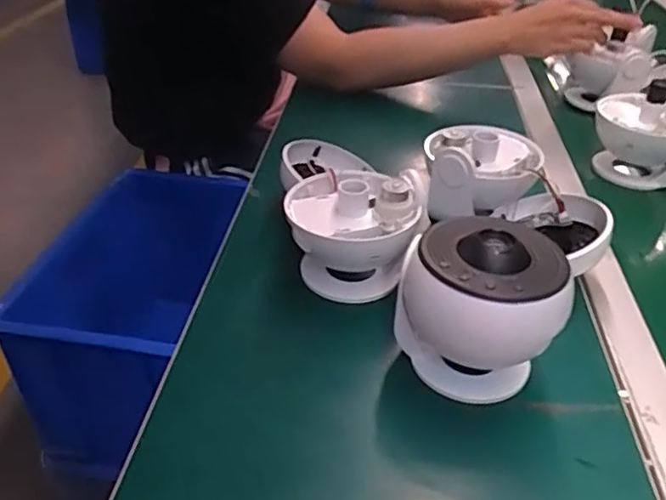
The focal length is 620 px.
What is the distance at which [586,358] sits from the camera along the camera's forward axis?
50.3 cm

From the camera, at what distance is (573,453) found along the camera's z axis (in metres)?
0.42

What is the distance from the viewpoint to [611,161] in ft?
2.52

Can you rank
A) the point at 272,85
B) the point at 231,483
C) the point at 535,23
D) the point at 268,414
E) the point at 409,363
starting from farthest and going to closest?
the point at 272,85 > the point at 535,23 > the point at 409,363 > the point at 268,414 > the point at 231,483

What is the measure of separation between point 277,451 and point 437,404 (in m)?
0.13

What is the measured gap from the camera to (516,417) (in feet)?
1.47

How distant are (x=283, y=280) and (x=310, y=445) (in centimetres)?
18.4

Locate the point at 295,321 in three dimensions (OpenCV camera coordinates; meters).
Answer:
(-0.033, 0.062, 0.535)

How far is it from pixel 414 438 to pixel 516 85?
26.59 inches

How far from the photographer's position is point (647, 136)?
2.239 ft

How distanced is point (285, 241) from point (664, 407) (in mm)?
357

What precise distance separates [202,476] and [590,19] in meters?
0.79

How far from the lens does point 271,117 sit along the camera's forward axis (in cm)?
111.8

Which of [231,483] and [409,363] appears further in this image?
[409,363]

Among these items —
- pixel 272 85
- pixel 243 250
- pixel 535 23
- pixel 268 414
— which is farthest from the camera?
pixel 272 85

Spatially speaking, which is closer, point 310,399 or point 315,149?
point 310,399

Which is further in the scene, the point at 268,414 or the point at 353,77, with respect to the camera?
the point at 353,77

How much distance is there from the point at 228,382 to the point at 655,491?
0.30 m

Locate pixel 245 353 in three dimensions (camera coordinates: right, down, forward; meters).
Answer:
(-0.072, 0.084, 0.501)

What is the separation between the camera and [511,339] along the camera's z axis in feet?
1.39

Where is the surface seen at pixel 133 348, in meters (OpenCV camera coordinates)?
(-0.241, 0.119, 0.744)

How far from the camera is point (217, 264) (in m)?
0.60

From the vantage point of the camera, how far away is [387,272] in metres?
0.57
